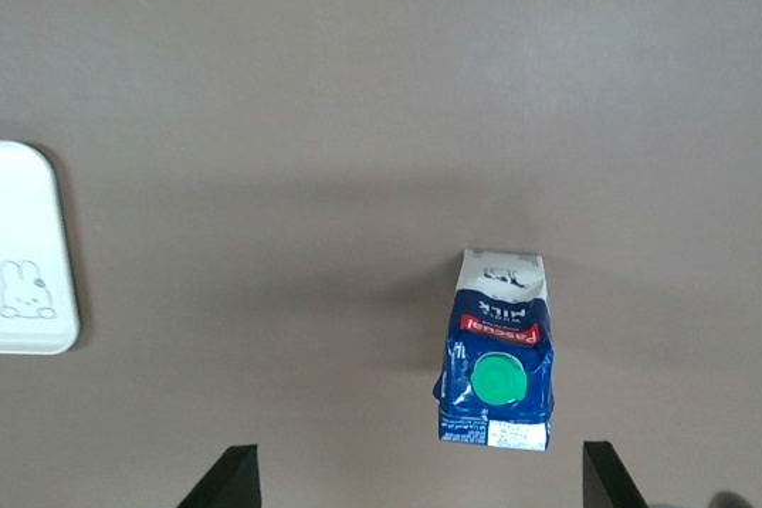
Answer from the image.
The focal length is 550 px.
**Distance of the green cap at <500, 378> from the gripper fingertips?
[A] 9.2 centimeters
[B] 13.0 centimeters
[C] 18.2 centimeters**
C

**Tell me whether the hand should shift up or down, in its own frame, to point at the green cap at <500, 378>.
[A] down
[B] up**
A

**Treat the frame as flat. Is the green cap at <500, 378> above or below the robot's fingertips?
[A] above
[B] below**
A

